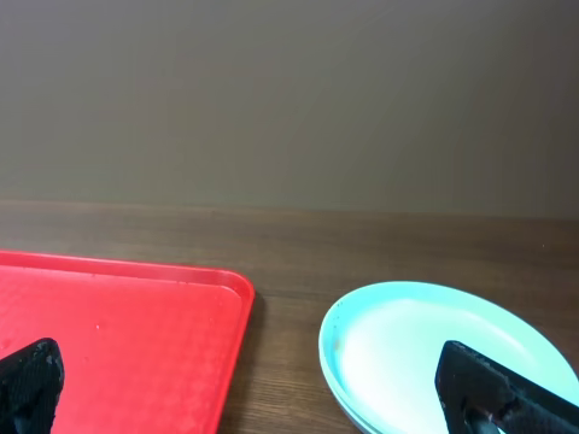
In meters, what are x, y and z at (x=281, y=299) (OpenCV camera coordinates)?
(-0.010, 0.089, 0.425)

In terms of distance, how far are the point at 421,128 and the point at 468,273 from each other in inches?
8.30

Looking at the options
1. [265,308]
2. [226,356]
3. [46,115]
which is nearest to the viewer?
[226,356]

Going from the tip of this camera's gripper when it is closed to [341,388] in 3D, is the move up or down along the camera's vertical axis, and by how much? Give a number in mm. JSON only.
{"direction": "down", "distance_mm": 100}

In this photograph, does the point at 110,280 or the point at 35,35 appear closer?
the point at 110,280

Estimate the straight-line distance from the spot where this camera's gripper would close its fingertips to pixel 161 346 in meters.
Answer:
0.291

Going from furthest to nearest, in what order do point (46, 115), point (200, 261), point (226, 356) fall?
point (46, 115) → point (200, 261) → point (226, 356)

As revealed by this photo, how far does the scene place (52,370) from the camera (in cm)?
8.6

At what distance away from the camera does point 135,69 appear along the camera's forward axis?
0.547 meters

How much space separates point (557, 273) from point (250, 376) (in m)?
0.388

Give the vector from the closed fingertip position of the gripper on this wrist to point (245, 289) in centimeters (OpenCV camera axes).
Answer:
(-3.8, 4.4, 32.7)

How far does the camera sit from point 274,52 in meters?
0.531

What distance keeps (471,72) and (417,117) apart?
0.271ft

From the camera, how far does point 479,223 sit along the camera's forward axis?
60.5 centimetres

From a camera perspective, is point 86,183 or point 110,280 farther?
point 86,183

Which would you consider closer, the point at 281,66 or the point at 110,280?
the point at 110,280

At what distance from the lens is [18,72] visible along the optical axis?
0.555 m

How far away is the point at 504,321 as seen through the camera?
372 mm

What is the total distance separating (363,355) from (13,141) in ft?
2.064

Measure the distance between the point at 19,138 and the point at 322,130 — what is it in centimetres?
49.2

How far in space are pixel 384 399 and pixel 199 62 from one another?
1.545 feet

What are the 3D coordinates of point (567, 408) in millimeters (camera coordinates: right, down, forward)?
(45, 31, 68)

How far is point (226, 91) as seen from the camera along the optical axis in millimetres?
555

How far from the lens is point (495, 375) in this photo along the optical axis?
0.079m

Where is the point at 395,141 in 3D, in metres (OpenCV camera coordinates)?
(0.149, -0.108, 0.579)

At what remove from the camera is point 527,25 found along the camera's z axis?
0.510 meters

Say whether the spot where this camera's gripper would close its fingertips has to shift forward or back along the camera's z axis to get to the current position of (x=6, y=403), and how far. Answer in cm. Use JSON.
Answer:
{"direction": "back", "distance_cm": 2.6}
